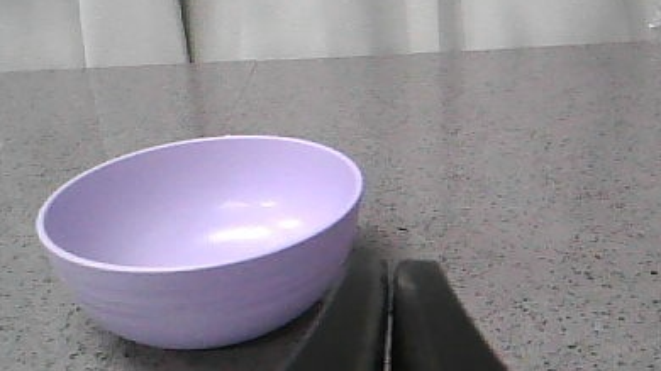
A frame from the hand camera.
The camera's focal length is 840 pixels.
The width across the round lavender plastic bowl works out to 115 millimetres.
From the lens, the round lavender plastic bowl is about 405 millimetres away.
